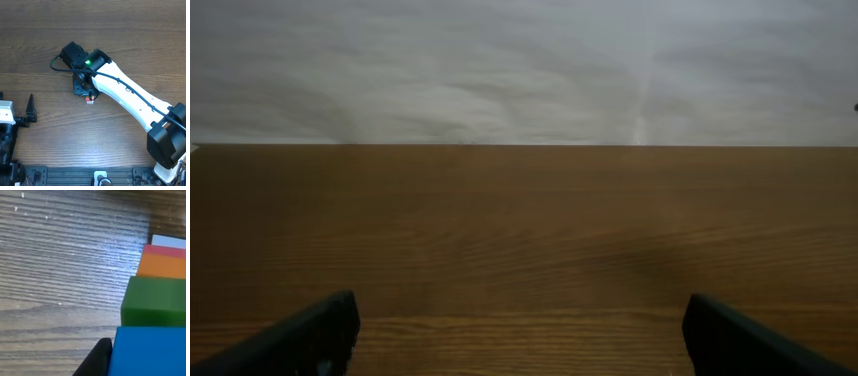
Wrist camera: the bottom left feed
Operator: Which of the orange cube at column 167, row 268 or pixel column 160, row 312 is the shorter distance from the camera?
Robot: Pixel column 160, row 312.
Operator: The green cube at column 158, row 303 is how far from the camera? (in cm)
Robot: Looks like 10.3 cm.
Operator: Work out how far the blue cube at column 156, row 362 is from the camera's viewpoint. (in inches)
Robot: 3.1 in from the camera.
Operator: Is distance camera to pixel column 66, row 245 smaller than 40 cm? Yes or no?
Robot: yes
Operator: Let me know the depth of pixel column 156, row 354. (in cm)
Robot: About 8.1 cm.
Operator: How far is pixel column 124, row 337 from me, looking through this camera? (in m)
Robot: 0.088 m, roughly.
